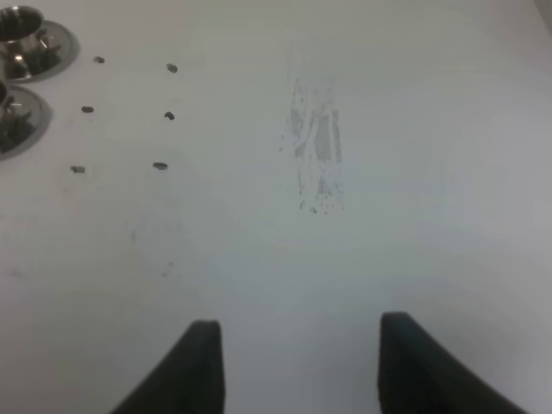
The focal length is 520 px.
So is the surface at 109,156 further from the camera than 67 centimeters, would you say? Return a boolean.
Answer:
false
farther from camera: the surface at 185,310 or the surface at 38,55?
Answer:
the surface at 38,55
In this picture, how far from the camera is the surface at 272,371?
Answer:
about 35.3 centimeters
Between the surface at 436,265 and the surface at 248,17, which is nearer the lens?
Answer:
the surface at 436,265
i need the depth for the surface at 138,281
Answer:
about 38.4 centimeters
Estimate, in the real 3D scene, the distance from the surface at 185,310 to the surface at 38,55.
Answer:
about 30.4 centimeters
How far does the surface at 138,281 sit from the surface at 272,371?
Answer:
about 11.7 centimeters
